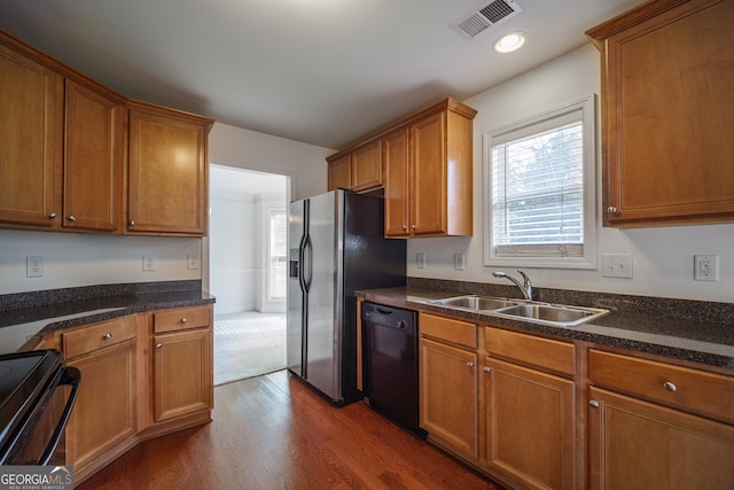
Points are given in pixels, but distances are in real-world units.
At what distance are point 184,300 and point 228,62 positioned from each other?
62.0 inches

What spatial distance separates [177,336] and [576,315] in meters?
2.45

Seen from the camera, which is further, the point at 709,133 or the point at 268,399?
the point at 268,399

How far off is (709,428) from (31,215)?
3009 millimetres

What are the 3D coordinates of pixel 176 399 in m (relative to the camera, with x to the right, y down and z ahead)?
(-1.26, 1.02, 2.10)

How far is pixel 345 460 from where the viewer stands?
6.08 feet

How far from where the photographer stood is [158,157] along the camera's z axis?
89.2 inches

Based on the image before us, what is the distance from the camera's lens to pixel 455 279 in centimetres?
253

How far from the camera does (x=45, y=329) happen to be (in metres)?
1.41

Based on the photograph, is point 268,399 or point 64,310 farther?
point 268,399

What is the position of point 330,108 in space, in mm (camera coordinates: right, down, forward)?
(-299, -1129, 2625)

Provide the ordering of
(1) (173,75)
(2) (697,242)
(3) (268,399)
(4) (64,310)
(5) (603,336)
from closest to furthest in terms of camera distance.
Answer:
1. (5) (603,336)
2. (2) (697,242)
3. (4) (64,310)
4. (1) (173,75)
5. (3) (268,399)

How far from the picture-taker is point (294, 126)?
297 cm

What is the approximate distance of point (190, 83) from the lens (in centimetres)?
222

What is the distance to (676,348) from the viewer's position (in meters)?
1.06

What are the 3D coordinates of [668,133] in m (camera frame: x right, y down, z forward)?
(1.26, -0.46, 1.33)

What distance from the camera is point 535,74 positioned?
2080mm

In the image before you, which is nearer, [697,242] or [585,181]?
[697,242]

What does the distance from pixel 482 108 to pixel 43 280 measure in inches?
125

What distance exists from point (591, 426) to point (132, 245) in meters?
3.04

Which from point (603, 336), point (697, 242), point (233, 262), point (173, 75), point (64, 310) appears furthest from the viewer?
point (233, 262)

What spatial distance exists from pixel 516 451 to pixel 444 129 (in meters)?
1.96

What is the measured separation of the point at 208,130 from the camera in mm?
2471
